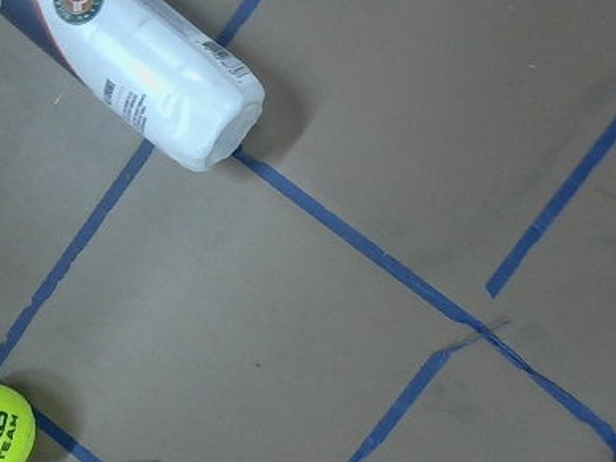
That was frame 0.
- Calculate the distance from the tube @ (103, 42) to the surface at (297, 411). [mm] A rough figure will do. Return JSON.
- {"result_mm": 268}
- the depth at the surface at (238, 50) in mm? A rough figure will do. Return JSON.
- {"result_mm": 496}
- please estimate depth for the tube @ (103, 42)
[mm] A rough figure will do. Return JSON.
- {"result_mm": 431}
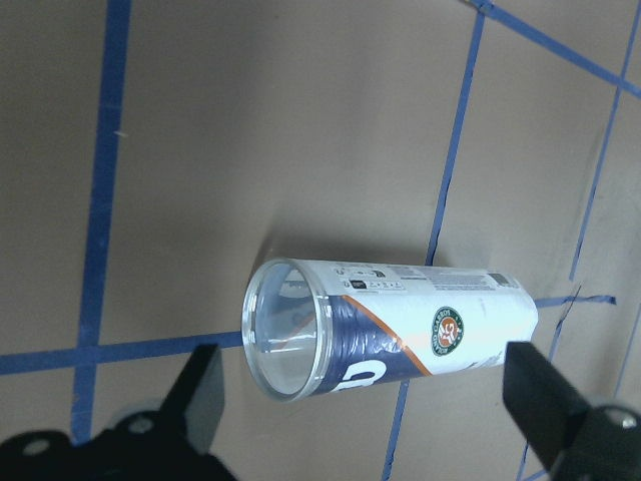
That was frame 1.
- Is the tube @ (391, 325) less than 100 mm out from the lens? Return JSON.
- {"result": false}
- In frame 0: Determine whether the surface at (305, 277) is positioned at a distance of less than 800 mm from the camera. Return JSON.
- {"result": true}
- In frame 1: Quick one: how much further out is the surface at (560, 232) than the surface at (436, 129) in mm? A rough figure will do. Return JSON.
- {"result_mm": 138}
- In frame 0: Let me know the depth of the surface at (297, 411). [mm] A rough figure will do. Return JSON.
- {"result_mm": 503}
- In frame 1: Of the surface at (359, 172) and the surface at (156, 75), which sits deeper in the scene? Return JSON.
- {"result": "surface at (359, 172)"}
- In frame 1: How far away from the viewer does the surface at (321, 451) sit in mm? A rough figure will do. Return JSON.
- {"result_mm": 346}
